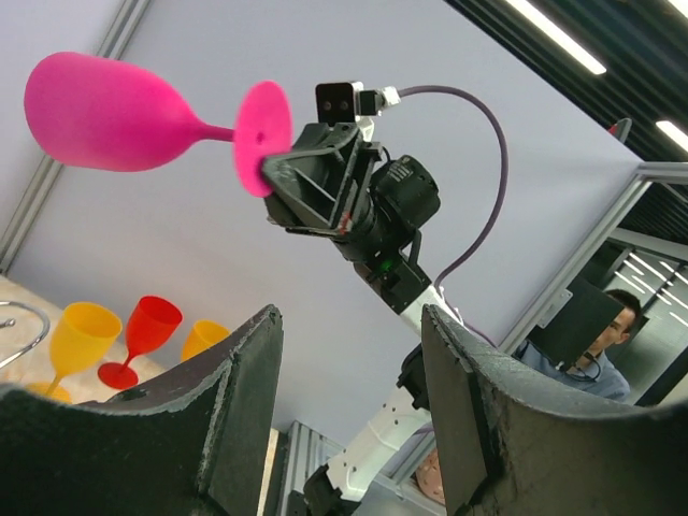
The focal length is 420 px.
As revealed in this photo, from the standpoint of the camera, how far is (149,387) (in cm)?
7.8

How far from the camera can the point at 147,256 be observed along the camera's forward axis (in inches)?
35.46

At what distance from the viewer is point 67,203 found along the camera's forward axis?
2.847ft

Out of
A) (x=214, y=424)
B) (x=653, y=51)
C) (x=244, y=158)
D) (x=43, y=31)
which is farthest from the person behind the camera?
(x=653, y=51)

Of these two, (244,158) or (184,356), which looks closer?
(244,158)

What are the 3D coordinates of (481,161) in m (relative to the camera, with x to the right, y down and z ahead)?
(0.274, -0.201, 0.871)

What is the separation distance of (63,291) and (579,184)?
114.6 cm

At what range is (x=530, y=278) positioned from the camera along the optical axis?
3.098 feet

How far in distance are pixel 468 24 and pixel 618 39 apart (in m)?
2.332

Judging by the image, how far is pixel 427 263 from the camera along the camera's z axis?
36.38 inches

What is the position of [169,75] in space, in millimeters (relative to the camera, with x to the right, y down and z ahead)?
(-351, -356, 811)

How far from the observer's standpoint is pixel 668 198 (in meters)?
3.619

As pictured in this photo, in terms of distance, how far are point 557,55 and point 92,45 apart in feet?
9.742

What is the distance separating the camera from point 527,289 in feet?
3.117

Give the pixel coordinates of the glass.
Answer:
(108, 102)

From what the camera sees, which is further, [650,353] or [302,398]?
[650,353]

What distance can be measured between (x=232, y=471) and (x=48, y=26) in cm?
83.0

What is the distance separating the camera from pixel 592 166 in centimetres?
88.5
